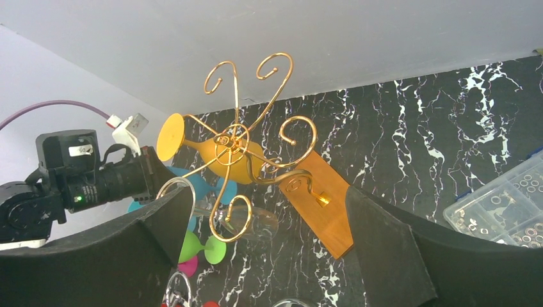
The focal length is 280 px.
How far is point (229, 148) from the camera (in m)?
0.35
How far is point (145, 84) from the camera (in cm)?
83.3
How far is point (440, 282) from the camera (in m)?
0.07
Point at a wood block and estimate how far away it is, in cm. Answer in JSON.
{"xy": [326, 220], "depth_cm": 56.3}
